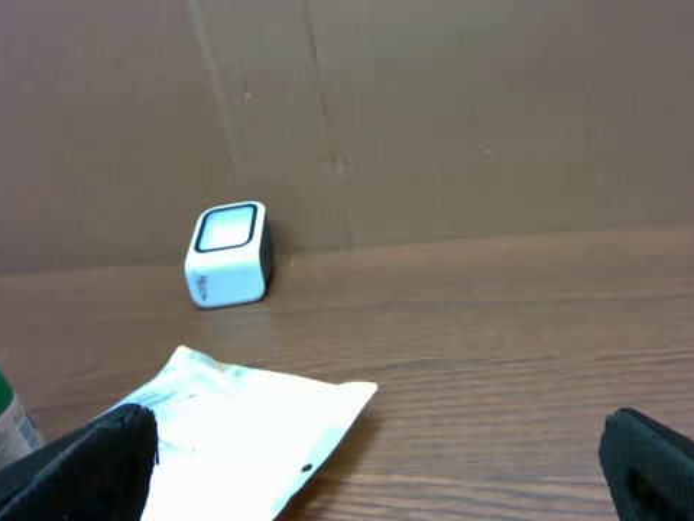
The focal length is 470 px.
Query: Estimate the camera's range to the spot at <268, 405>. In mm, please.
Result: 353mm
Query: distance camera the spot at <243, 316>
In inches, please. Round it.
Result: 21in
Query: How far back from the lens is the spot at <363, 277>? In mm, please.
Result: 566mm
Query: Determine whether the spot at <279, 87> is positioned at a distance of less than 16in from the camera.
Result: nope
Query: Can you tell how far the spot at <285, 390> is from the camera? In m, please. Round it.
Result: 0.37m
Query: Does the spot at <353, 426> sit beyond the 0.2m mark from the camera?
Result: yep
